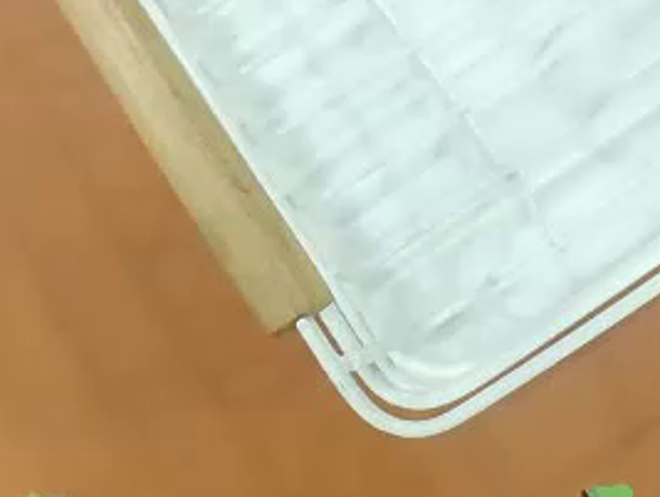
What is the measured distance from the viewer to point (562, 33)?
0.289 metres

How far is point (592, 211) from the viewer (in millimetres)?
282

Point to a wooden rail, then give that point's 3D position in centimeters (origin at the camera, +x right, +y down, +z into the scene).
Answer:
(122,30), at (-3.9, -4.1, 16.2)

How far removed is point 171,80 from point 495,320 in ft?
0.498

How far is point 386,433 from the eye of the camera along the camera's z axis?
284 mm

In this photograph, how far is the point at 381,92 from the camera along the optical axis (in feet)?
0.958

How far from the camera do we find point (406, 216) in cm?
28.7

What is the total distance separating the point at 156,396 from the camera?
0.291 metres

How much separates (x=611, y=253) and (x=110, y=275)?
0.545 feet

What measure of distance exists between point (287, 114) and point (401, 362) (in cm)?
8.8

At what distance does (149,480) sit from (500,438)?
0.382 ft

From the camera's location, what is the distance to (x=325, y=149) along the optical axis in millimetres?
290

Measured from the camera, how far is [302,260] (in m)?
0.160

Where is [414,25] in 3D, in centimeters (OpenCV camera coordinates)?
(2.8, -7.5, 29.4)

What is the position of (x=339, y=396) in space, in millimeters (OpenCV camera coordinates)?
(3, 48, 286)
